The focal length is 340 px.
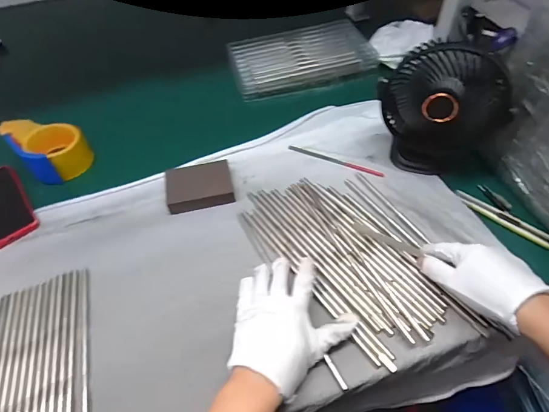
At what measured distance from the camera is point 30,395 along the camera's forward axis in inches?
14.13

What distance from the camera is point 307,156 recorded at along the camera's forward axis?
558mm

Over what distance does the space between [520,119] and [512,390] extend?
0.533 meters

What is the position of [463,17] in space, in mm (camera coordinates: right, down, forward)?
(299, -298, 543)

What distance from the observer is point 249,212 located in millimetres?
493

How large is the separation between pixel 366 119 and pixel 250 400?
47.4cm

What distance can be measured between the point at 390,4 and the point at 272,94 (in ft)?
1.830

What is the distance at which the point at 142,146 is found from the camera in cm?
106.9

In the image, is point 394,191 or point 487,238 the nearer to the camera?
point 487,238

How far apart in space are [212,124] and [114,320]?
0.821m

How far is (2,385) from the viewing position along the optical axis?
36.6cm

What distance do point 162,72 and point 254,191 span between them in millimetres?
741

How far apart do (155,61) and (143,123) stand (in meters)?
0.189

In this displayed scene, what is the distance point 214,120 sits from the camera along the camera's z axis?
1124mm

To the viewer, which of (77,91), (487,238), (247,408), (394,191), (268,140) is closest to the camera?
(247,408)

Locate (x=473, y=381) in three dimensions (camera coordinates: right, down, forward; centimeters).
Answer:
(25.7, 22.6, 44.4)

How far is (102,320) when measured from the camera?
0.409m

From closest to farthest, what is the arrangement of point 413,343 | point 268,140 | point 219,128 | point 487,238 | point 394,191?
1. point 413,343
2. point 487,238
3. point 394,191
4. point 268,140
5. point 219,128

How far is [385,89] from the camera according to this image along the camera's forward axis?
0.462 metres

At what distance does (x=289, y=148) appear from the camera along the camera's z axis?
0.570m

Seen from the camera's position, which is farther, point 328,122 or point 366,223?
point 328,122

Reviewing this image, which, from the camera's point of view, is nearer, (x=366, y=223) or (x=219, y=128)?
(x=366, y=223)

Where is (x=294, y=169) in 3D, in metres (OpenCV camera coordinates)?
(0.031, -0.058, 0.542)
